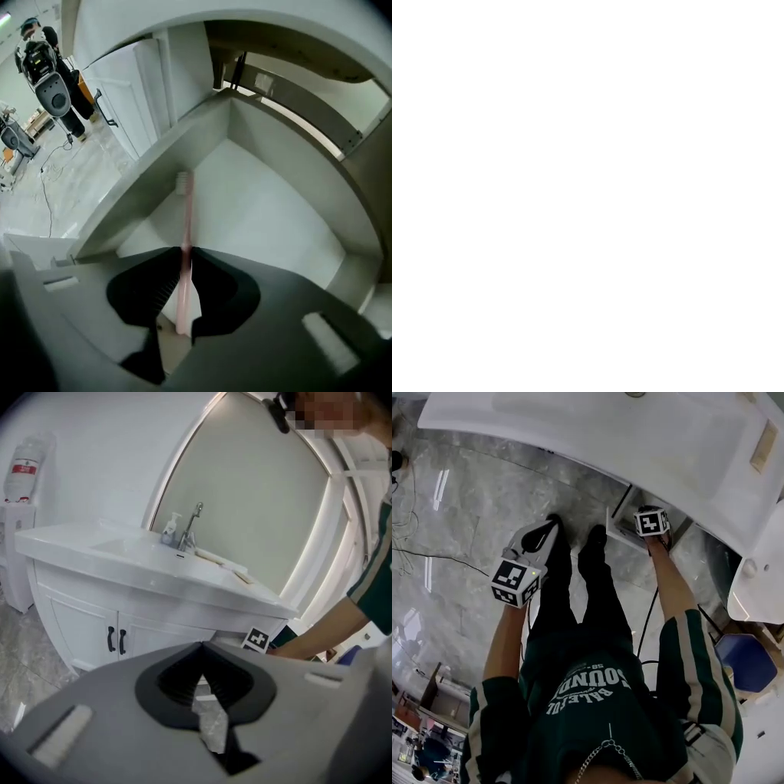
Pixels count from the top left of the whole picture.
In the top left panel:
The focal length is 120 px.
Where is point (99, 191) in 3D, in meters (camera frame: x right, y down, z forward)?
(-0.667, -0.025, 0.659)

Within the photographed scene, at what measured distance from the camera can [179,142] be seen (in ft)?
0.288

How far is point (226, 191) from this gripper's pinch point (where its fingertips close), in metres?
0.072

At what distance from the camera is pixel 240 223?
112 millimetres

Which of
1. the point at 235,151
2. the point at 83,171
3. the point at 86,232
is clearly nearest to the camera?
the point at 86,232

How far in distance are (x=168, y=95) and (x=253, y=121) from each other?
8.2 centimetres

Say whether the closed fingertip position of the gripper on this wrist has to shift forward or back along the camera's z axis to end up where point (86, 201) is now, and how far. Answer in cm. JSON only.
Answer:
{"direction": "forward", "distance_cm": 52.3}

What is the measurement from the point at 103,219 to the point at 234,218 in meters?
0.119

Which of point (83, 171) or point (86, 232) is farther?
point (83, 171)

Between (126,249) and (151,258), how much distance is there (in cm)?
6.6

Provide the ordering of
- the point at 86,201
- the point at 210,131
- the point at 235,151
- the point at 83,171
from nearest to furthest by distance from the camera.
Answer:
the point at 210,131 < the point at 235,151 < the point at 86,201 < the point at 83,171

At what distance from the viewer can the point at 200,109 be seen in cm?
9.1

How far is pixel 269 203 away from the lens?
0.371 ft

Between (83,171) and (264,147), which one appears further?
(83,171)

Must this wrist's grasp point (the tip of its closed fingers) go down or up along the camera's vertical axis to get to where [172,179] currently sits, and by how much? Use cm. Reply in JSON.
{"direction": "up", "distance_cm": 6.6}

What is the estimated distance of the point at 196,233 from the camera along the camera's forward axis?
115 millimetres

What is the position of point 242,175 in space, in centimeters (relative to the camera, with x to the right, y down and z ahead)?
(5.1, -2.2, 12.3)

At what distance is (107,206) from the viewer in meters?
0.077

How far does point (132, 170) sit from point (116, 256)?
0.363ft

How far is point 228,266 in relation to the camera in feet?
0.238

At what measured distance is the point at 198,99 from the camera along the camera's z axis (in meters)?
0.095

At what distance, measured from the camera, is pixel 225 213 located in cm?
11.6

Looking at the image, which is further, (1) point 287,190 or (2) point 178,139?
(1) point 287,190

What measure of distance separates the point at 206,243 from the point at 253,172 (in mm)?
92

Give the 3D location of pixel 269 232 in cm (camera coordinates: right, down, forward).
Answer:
(7.6, 3.7, 10.7)

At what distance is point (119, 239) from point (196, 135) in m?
0.135

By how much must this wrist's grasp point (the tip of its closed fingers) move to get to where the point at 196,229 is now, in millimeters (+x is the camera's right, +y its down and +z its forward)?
(14, -15, 8)
